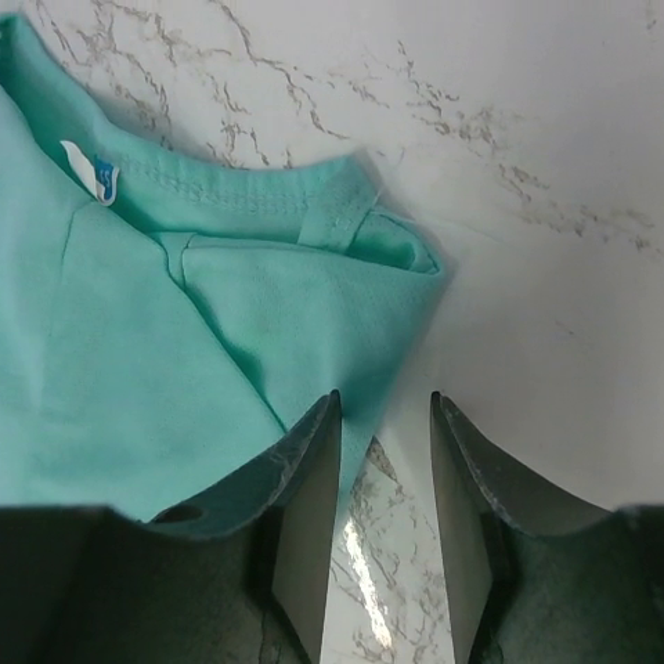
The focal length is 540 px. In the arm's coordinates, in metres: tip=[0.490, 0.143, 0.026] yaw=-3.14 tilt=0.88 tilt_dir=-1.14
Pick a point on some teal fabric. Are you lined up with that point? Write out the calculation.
Teal fabric: at (143, 339)
Where the gripper would land if it went straight down: (400, 401)
Gap right in the picture ≈ -0.094 m
Gap up in the picture ≈ 0.015 m
Picture right, in the arm's axes = (cos(yaw), sin(yaw)) = (cos(-3.14), sin(-3.14)) = (-1.000, -0.002)
Picture up, in the arm's axes = (-sin(yaw), cos(yaw)) = (0.002, -1.000)
Move = gap right × picture right + gap up × picture up = -0.094 × (-1.000, -0.002) + 0.015 × (0.002, -1.000) = (0.094, -0.015) m
Goal = tip + move = (0.490, 0.143) + (0.094, -0.015) = (0.584, 0.128) m
Length of the move = √(0.094² + (-0.015)²) = 0.095 m
Lined up (within 0.02 m)? 0.095 ≥ 0.02, so no
